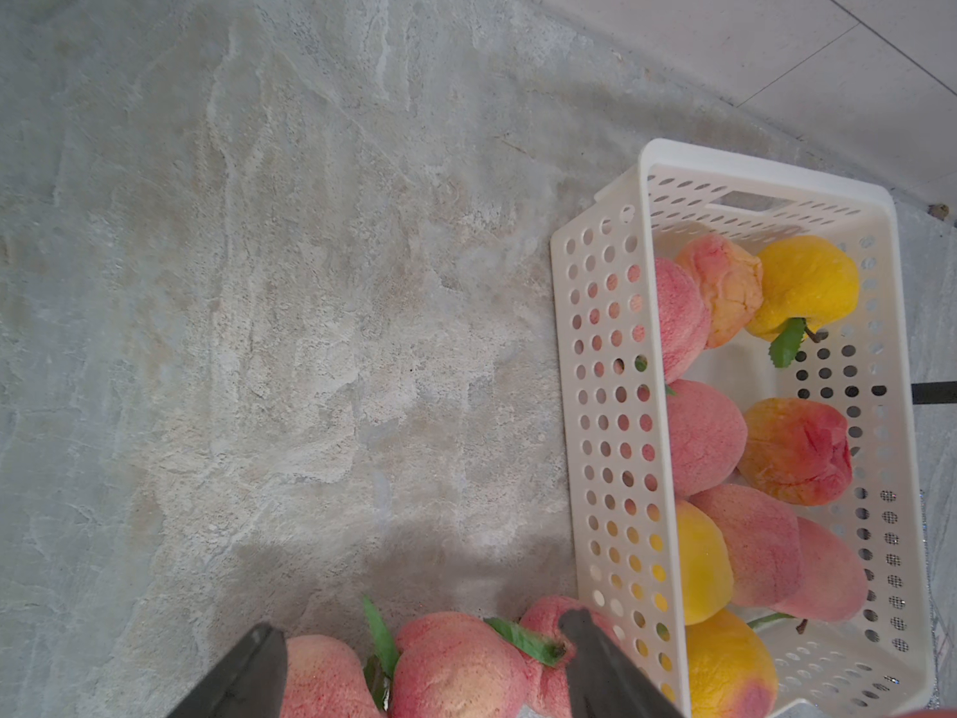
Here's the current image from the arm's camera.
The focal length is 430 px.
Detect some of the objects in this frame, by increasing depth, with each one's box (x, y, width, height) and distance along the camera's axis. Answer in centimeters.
yellow lemon: [676, 499, 58, 126]; 23.4 cm
pink peach: [655, 258, 56, 124]; 23.7 cm
pink peach: [666, 379, 81, 119]; 24.4 cm
pink peach: [690, 484, 113, 123]; 26.7 cm
pink peach: [675, 233, 88, 115]; 27.8 cm
pink peach: [771, 517, 96, 105]; 29.6 cm
yellow lemon: [746, 235, 113, 106]; 29.7 cm
pink peach: [737, 398, 115, 108]; 29.8 cm

